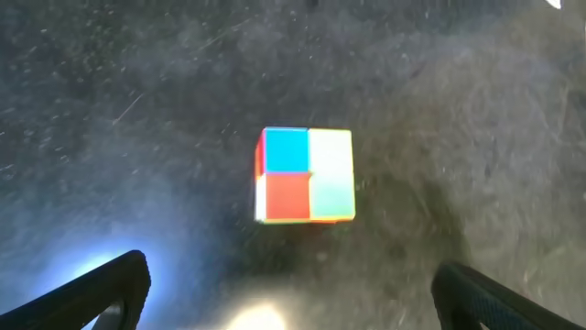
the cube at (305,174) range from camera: 16.2 cm
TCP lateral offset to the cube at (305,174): 0.6 cm to the right
